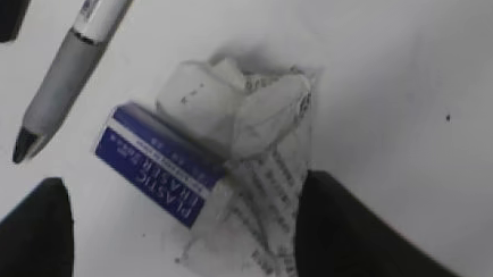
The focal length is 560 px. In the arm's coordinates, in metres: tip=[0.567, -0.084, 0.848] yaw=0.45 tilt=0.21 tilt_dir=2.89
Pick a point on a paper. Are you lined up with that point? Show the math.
Paper: at (262, 147)
Where the gripper would land: (214, 120)
Offset right in the picture ≈ 0.016 m
Offset up in the picture ≈ -0.001 m
Picture right, in the arm's axes = (cos(yaw), sin(yaw)) = (cos(0.45), sin(0.45)) = (0.900, 0.435)
Picture up, in the arm's axes = (-sin(yaw), cos(yaw)) = (-0.435, 0.900)
Move = offset right × picture right + offset up × picture up = 0.016 × (0.900, 0.435) + (-0.001) × (-0.435, 0.900) = (0.015, 0.006) m
Target = tip + move = (0.567, -0.084) + (0.015, 0.006) = (0.582, -0.078) m
Length of the move = √(0.015² + 0.006²) = 0.016 m
Lined up (within 0.02 m)? 0.016 < 0.02, so yes
